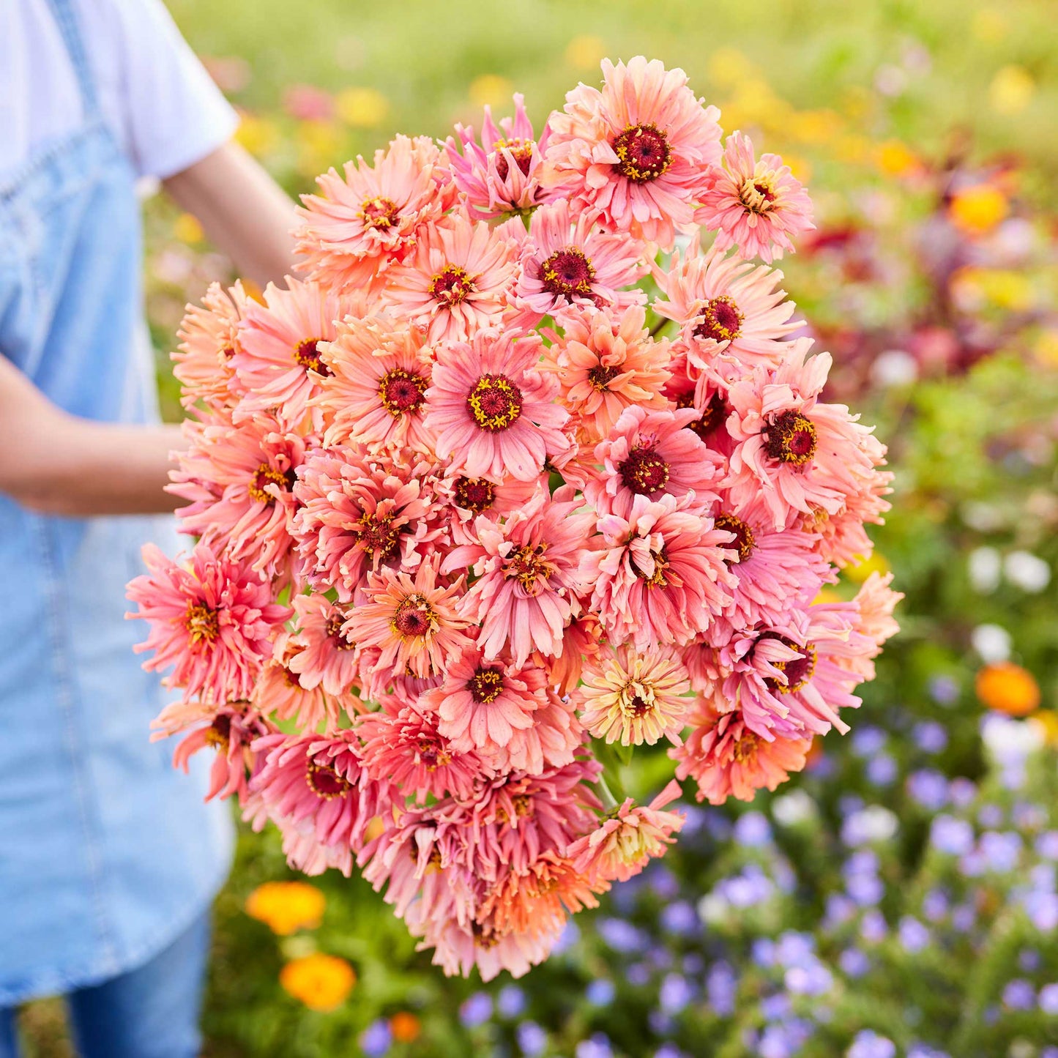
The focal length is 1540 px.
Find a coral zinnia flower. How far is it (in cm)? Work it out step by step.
Position in the image: (635, 148)
Edges: (622, 64), (649, 239)
Size in pixels = √((649 − 622)² + (239 − 64)²) = 177 px
Physical size ≈ 7.5 cm
Distance from the camera = focal length × physical size ÷ size in pixels = 1540 × 7.5 ÷ 177 = 65.3 cm
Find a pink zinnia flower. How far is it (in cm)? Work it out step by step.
Position in the image: (798, 442)
Edges: (760, 368), (834, 514)
Size in pixels = √((834 − 760)² + (514 − 368)²) = 164 px
Physical size ≈ 6.6 cm
Distance from the camera = focal length × physical size ÷ size in pixels = 1540 × 6.6 ÷ 164 = 62.0 cm
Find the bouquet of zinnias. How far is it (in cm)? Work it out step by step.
Position in the image: (516, 514)
Edges: (389, 901), (656, 64)
Size in pixels = √((656 − 389)² + (901 − 64)²) = 879 px
Physical size ≈ 36.6 cm
Distance from the camera = focal length × physical size ÷ size in pixels = 1540 × 36.6 ÷ 879 = 64.1 cm
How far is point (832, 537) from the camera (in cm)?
67.7
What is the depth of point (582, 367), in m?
0.613
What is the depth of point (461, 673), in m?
0.623
